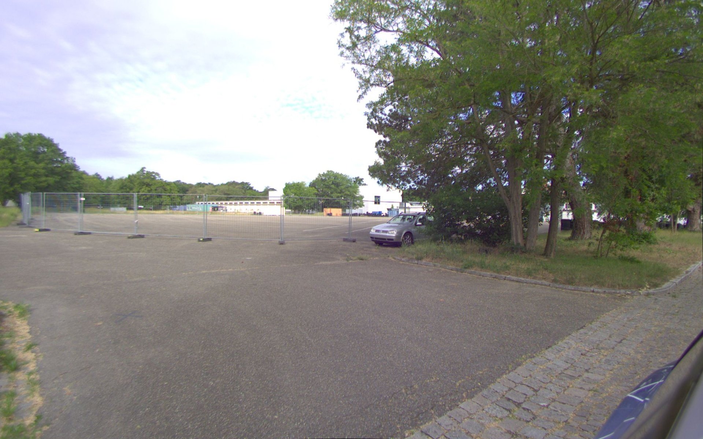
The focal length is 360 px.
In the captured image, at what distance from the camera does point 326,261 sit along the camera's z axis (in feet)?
36.2

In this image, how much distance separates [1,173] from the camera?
55.6 metres

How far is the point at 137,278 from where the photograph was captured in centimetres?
740

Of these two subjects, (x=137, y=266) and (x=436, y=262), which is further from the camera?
(x=436, y=262)

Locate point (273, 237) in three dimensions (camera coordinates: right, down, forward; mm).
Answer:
(-3689, 1079, 18334)

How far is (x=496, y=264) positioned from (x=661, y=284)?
3.41 m

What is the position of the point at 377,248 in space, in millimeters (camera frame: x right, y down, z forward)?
(1210, 1274, 14380)

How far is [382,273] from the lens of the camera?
880 cm

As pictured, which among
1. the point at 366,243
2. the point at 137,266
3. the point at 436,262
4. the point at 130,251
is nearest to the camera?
the point at 137,266

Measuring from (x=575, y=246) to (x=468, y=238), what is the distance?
17.0 ft

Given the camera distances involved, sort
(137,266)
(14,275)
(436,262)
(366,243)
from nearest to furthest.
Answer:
1. (14,275)
2. (137,266)
3. (436,262)
4. (366,243)

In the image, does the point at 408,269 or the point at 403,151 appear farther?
the point at 403,151

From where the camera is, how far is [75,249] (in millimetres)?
12013

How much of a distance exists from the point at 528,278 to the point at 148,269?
351 inches

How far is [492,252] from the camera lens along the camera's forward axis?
36.9ft

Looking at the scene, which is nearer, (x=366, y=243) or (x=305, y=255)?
(x=305, y=255)

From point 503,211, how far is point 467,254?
235 cm

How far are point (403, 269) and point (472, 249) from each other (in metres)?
3.35

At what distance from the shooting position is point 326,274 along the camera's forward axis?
8.39 metres

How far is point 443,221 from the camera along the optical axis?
13.0 meters

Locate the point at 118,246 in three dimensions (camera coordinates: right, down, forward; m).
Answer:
(-8.20, 1.08, 13.02)

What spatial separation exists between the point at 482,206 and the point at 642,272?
443 cm

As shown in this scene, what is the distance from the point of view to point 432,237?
45.7 feet
